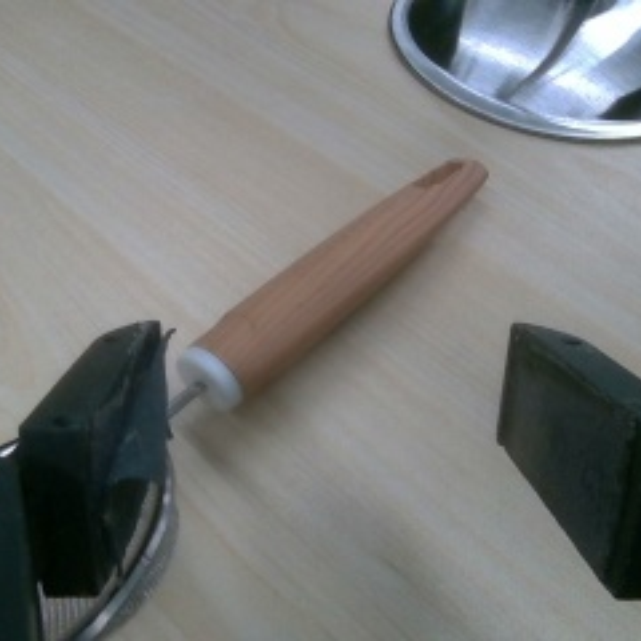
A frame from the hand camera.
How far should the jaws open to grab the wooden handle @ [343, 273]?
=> 2.2 centimeters
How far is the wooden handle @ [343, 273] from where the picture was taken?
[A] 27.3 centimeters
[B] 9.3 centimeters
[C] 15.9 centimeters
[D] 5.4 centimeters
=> C
